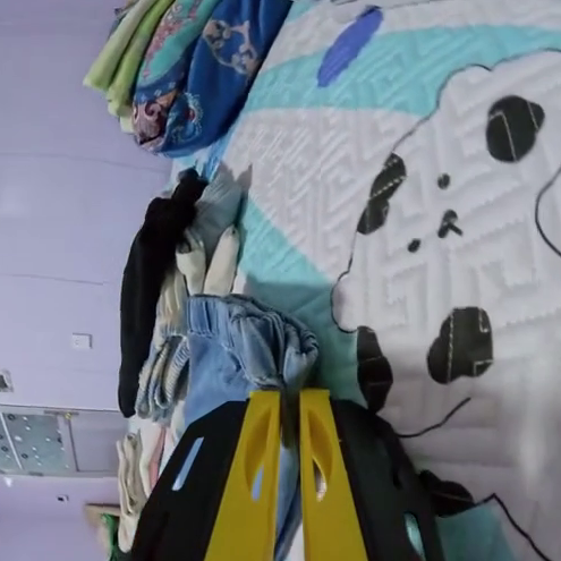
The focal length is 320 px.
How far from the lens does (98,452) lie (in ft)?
5.55

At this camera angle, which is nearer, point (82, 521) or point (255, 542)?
point (255, 542)

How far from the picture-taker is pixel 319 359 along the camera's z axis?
153 mm

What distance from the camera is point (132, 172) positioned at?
3.753 feet

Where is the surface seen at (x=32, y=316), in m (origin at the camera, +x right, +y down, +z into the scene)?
(-1.109, 0.071, 1.207)

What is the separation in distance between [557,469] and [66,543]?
10.550 ft

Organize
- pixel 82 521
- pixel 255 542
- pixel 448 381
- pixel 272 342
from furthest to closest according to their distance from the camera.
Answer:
pixel 82 521, pixel 272 342, pixel 448 381, pixel 255 542

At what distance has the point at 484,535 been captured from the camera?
2.26 inches

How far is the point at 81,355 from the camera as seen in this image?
137.2 centimetres

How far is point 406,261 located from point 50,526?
10.778ft

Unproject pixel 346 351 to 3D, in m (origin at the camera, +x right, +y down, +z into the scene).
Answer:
(0.029, 0.030, 0.136)

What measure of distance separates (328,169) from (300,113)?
79mm

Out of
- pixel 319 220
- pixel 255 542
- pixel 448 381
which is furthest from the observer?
pixel 319 220

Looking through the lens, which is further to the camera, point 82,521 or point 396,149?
point 82,521

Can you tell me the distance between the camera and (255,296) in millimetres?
238

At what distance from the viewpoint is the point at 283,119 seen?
256mm

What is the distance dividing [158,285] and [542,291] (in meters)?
0.29

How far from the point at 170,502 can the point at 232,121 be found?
18.19 inches

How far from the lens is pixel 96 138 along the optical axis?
1.05m

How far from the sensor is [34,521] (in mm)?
1727

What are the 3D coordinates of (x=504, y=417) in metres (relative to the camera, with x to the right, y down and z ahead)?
(0.062, 0.032, 0.069)

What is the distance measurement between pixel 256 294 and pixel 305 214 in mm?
73

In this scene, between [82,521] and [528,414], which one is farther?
[82,521]
